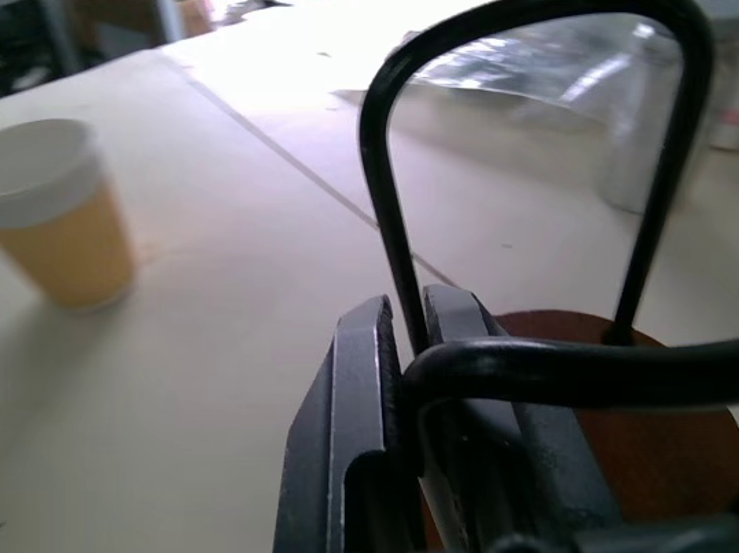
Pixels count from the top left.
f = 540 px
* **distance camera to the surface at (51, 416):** 8.9 in
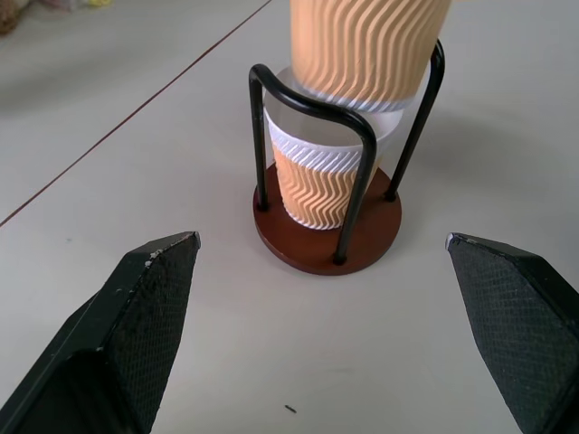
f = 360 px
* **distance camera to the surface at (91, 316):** 2.4 in
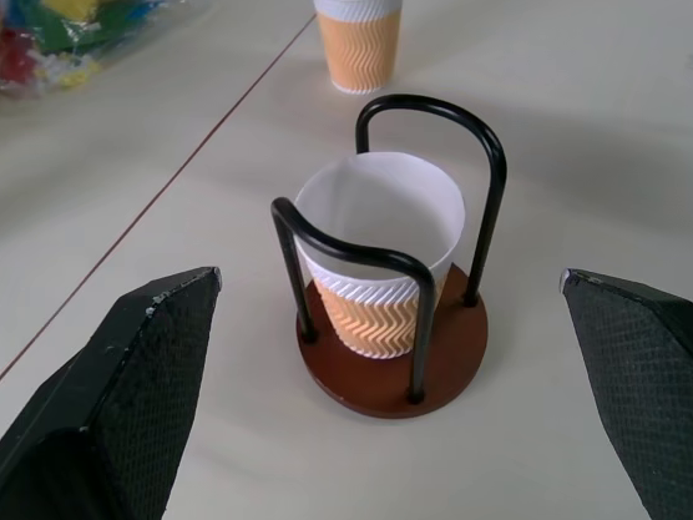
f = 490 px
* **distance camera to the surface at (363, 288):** 7.1 in
